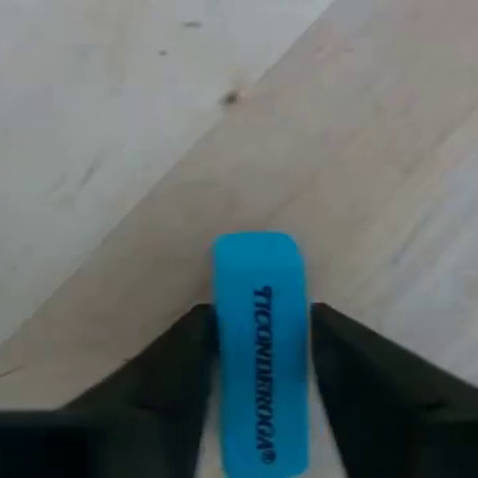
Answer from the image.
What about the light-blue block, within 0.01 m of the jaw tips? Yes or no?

No.

